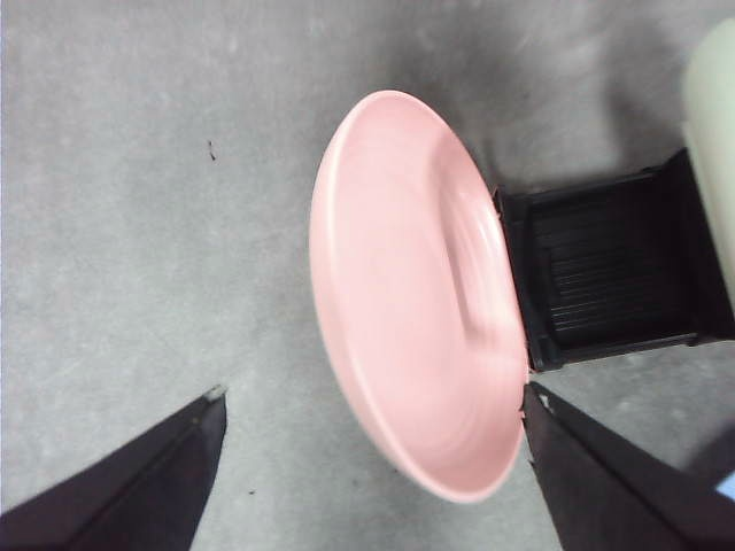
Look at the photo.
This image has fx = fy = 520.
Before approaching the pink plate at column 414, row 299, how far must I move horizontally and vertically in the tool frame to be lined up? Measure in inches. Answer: 0.7 inches right; 1.4 inches down
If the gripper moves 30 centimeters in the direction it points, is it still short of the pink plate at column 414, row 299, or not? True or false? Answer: false
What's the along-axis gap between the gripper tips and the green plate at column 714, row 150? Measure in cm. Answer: around 9.9 centimeters
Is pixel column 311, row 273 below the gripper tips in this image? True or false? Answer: false
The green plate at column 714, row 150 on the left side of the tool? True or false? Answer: false
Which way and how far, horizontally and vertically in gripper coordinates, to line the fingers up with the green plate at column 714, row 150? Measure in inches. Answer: 5.1 inches right; 1.8 inches up
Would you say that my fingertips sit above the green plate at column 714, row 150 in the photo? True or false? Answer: false
